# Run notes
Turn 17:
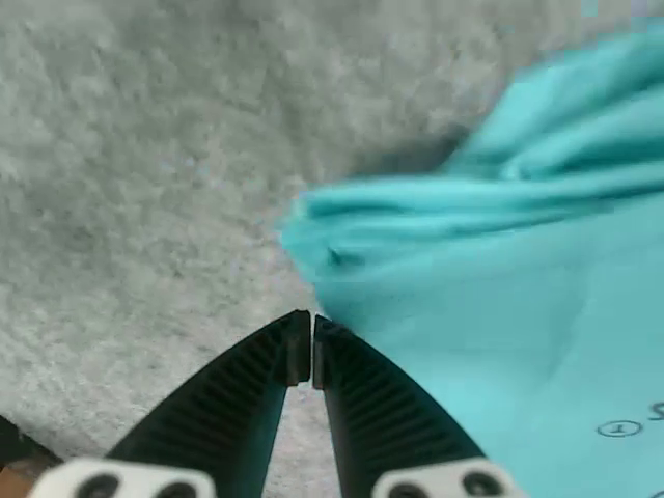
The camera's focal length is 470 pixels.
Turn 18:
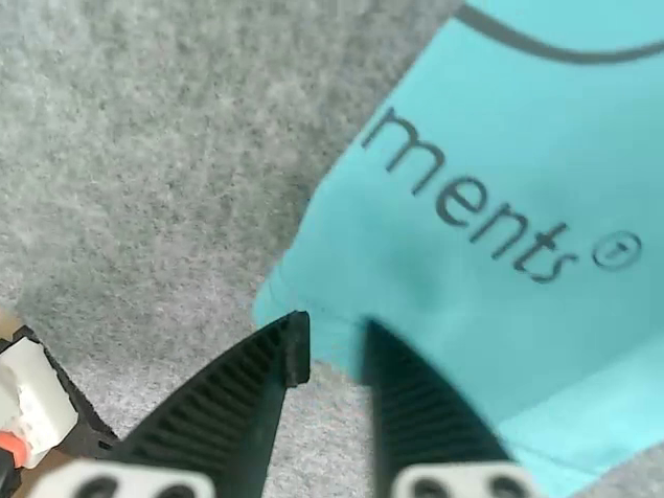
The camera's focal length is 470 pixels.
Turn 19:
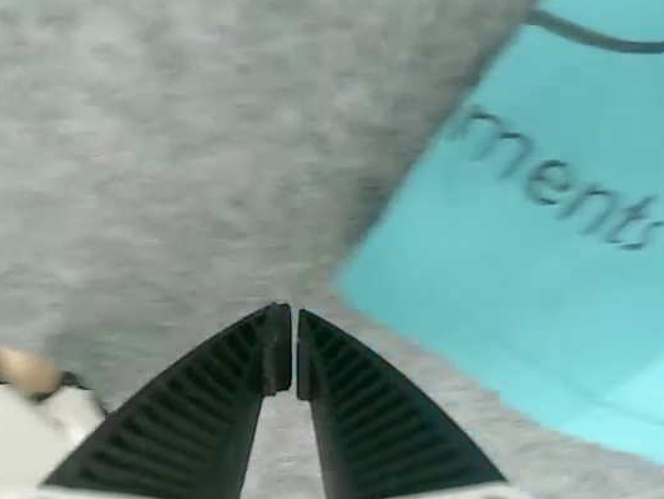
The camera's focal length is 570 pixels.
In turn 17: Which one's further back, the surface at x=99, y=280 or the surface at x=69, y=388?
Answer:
The surface at x=69, y=388
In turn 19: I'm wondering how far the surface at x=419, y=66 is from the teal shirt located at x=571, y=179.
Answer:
5.4cm
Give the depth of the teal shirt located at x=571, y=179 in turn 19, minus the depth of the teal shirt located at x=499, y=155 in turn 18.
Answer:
3.9cm
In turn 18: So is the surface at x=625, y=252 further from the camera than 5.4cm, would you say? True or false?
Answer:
True
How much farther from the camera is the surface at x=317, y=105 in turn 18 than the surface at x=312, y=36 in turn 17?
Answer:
4.1cm
